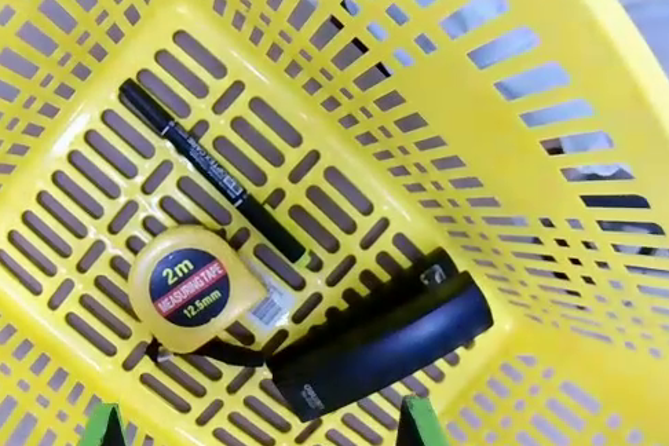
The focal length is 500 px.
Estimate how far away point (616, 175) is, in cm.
12.3
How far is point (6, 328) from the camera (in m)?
0.237
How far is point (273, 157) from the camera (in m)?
0.259
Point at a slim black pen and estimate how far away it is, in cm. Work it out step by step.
Pixel: (207, 163)
Edge pixels: (123, 85), (302, 256)
Span in pixels = sqrt((302 - 123)**2 + (256 - 85)**2) = 248 px
Physical span ~ 12.7 cm
Depth = focal length * physical span / span in pixels = 500 * 12.7 / 248 = 25.6 cm
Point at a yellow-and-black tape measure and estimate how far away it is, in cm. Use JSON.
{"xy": [193, 292], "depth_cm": 24.2}
